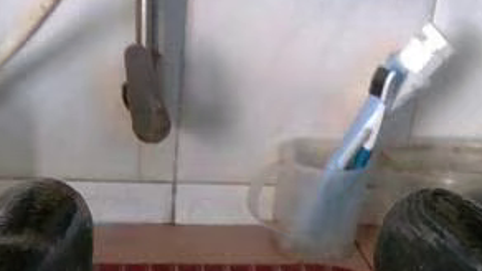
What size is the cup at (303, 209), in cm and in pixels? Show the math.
Physical size ≈ 8.9 cm
Edges: (295, 253), (317, 139)
Size in the image = √((317 - 295)² + (253 - 139)²) = 116 px
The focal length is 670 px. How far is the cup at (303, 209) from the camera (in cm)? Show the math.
Distance = focal length × physical size / size in the image = 670 × 8.9 / 116 = 51.4 cm
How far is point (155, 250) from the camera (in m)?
0.507
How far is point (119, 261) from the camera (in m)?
0.490
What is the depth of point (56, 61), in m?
0.486
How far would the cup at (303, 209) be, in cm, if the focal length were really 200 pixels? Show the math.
Distance = focal length × physical size / size in the image = 200 × 8.9 / 116 = 15.3 cm
